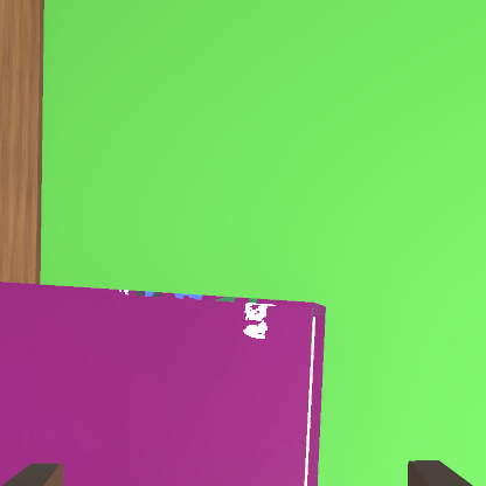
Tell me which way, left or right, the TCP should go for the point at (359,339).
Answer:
right
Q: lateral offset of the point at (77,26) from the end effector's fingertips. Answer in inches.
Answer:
1.8 in left
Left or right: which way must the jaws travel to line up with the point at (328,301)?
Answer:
right
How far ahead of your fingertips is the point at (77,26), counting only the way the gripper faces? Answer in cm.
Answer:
6.0 cm
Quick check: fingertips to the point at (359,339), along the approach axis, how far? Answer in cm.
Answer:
1.7 cm
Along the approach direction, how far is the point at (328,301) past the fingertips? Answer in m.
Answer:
0.020 m
